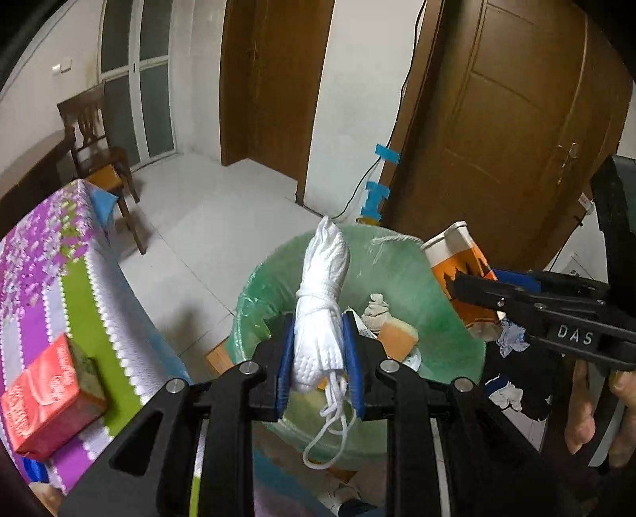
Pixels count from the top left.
### I need to know which is nearer the camera, point column 522, row 294 or point column 171, row 191.
point column 522, row 294

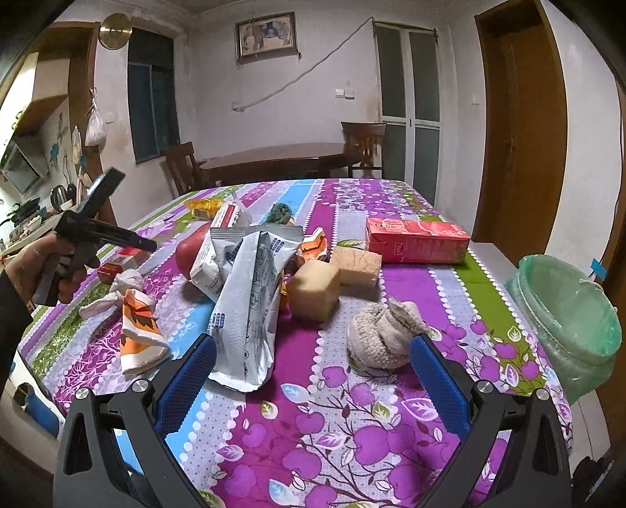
### I need to know which is nearer the camera, point column 139, row 218 or point column 233, row 87.
point column 139, row 218

